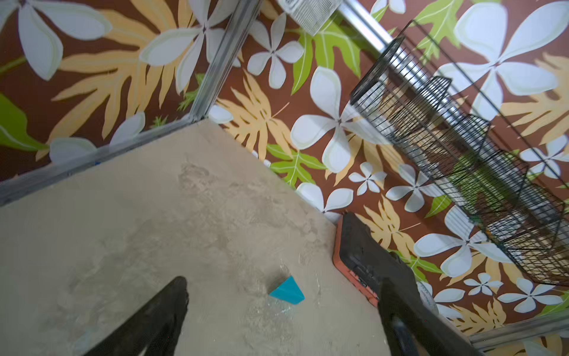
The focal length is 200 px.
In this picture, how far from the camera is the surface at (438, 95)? The camera is 42.9 cm from the surface at (438, 95).
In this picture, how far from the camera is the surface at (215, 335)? The camera is 25.5 cm from the surface at (215, 335).
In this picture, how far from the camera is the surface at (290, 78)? The camera is 50.6 cm from the surface at (290, 78).
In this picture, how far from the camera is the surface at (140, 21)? The camera is 27.2 cm from the surface at (140, 21).
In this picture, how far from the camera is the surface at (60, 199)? The camera is 24.6 cm from the surface at (60, 199).
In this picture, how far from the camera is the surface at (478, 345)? The camera is 71.5 cm from the surface at (478, 345).
